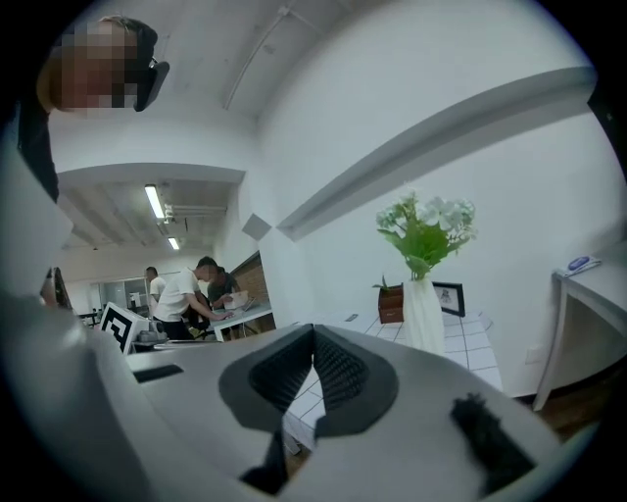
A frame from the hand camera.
**Question:** What depth does the camera see the small box at? Round it. Say it as you would aloud.
**Answer:** Twenty inches.

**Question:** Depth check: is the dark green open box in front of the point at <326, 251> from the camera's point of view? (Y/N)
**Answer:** Dark green open box not visible.

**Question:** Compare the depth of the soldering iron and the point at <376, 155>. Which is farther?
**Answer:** No soldering iron visible.

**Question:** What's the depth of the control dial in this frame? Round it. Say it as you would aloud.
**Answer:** No control dial in view.

**Question:** Now find how far the point at <431, 296> is from the point at <374, 210>. Round it. Say it as you would aloud.
**Answer:** Twenty-five inches.

**Question:** Find a vase and give the pixel.
**Answer:** <424, 313>

